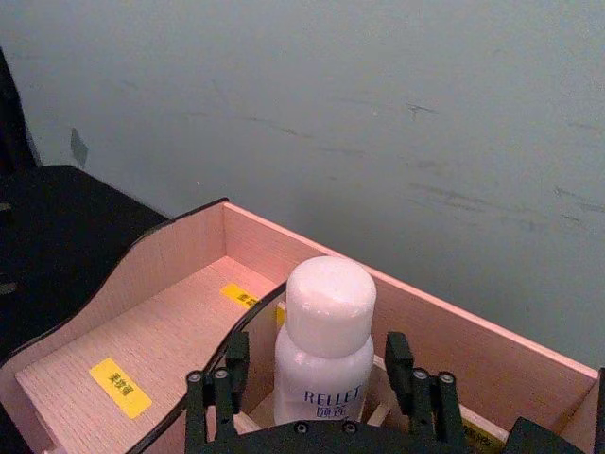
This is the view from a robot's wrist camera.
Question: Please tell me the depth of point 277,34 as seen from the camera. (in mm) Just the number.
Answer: 327

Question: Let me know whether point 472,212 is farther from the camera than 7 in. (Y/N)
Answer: Y

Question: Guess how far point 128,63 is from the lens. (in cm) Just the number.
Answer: 47.9

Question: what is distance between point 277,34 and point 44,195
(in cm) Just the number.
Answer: 50.2

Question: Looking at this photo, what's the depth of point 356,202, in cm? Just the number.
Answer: 34.8

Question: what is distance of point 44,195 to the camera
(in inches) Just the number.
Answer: 23.9

